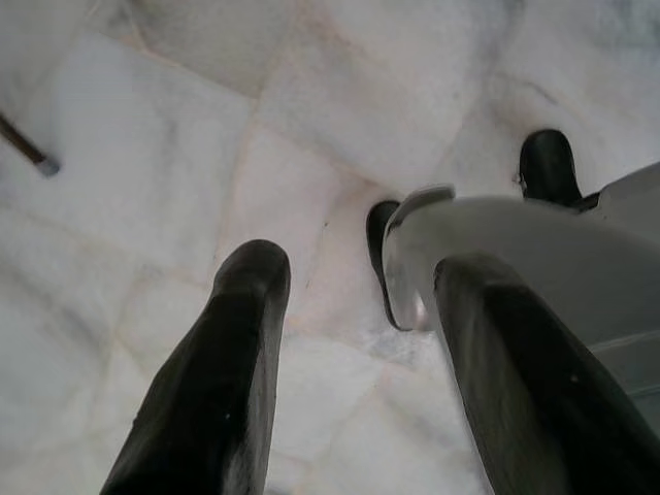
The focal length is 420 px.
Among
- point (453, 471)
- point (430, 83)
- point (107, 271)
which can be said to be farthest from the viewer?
point (453, 471)

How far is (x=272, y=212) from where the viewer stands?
0.608 m

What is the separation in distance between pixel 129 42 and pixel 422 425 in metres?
0.721

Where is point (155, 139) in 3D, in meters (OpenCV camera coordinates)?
(-0.252, -0.151, 0.589)

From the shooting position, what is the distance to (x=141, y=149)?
23.31 inches

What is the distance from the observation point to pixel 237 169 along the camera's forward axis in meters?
0.595

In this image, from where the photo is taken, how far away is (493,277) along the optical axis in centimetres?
8.1

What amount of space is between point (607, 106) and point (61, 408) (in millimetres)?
952

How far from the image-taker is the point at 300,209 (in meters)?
0.606

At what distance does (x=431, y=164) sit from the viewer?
58.7 cm

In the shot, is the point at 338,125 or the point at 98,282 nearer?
the point at 338,125

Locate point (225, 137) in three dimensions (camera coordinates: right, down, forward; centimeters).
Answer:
(-15.1, -15.3, 58.6)

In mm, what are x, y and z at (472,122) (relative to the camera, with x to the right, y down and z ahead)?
(192, -171, 572)

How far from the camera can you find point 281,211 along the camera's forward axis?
1.992 feet

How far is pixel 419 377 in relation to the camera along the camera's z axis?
2.169 feet

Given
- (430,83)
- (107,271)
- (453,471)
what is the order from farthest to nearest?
(453,471) → (107,271) → (430,83)

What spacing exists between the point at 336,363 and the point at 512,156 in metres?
0.402

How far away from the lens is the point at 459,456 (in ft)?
2.302

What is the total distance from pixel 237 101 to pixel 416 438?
597mm

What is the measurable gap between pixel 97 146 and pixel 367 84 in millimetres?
392

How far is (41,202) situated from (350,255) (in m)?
0.462

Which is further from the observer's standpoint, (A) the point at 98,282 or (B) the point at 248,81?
(A) the point at 98,282

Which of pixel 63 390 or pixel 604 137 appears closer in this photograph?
pixel 604 137
